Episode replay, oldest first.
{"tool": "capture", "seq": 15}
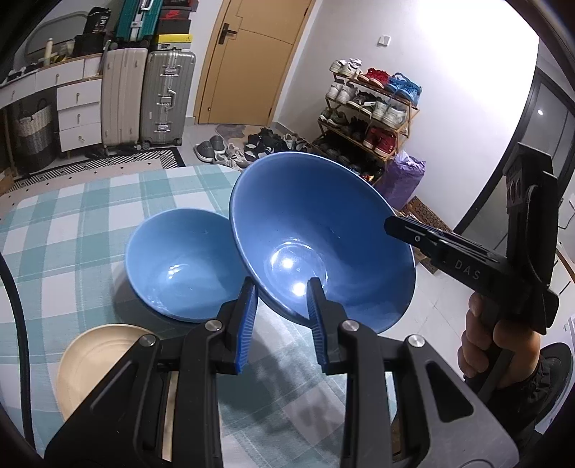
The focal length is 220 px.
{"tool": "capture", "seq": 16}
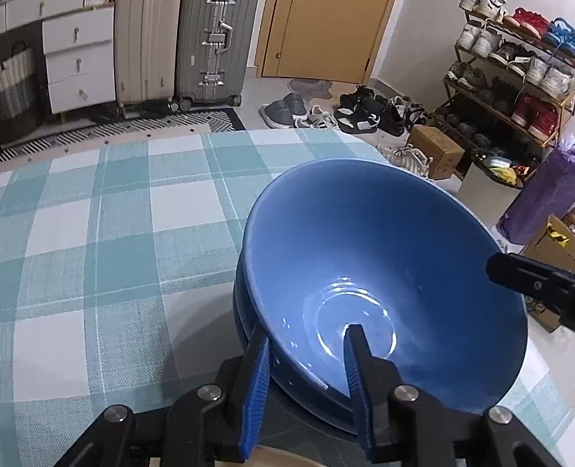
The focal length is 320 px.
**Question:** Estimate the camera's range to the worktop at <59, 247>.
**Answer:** 0.294 m

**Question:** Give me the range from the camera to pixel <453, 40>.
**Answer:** 1.778 m

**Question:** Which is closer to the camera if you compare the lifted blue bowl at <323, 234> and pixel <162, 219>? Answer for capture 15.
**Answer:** the lifted blue bowl at <323, 234>

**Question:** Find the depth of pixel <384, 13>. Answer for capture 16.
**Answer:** 2.138 m

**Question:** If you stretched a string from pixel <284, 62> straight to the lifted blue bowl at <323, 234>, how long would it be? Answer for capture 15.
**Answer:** 2.878 m

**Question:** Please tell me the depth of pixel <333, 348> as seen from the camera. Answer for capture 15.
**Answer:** 0.071 m

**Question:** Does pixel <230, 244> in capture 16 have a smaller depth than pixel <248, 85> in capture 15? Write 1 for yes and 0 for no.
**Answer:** 1

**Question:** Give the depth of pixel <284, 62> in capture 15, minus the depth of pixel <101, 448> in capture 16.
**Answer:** 2.182 m

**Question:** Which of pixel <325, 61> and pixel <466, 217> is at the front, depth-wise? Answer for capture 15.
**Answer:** pixel <466, 217>

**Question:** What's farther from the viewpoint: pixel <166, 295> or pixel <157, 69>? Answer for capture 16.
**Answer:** pixel <157, 69>

